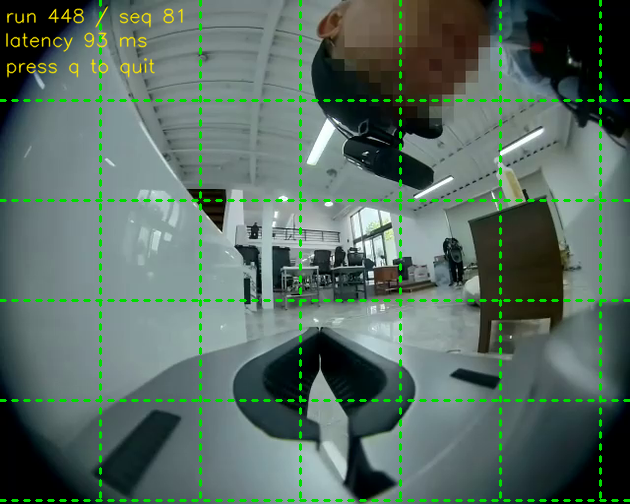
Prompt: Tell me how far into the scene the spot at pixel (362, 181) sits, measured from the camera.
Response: The spot at pixel (362, 181) lies at roughly 3.62 m from the camera.

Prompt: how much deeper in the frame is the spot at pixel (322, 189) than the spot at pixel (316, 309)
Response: The depth of the spot at pixel (322, 189) exceeds that of the spot at pixel (316, 309) by 1.26 m.

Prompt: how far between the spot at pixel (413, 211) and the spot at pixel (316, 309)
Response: distance from the spot at pixel (413, 211) to the spot at pixel (316, 309) is roughly 5.35 m

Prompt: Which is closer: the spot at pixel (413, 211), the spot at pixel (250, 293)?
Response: From the camera's viewpoint, the closer of the spot at pixel (413, 211) and the spot at pixel (250, 293) is the spot at pixel (250, 293).

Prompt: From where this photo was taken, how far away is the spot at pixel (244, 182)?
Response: The range from the camera to the spot at pixel (244, 182) is 3.05 m.

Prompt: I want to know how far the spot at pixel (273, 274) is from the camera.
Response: The distance from the camera to the spot at pixel (273, 274) is 3.15 m.

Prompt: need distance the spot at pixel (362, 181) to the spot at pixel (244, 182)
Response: The actual distance between the spot at pixel (362, 181) and the spot at pixel (244, 182) is close to 2.94 m.

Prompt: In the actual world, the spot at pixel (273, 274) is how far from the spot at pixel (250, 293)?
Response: In the real scene, the spot at pixel (273, 274) and the spot at pixel (250, 293) are separated by 0.89 m, point to point.

